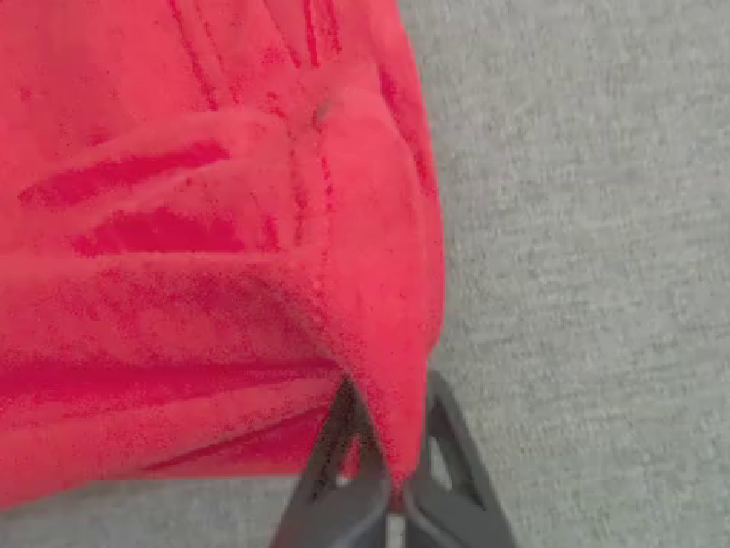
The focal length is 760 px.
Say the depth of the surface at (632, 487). around 5.3in
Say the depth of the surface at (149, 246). around 5.3in
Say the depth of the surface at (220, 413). around 5.1in
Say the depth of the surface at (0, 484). around 5.3in
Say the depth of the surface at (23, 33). around 6.4in
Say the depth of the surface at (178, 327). around 5.0in
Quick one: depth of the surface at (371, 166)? around 4.9in
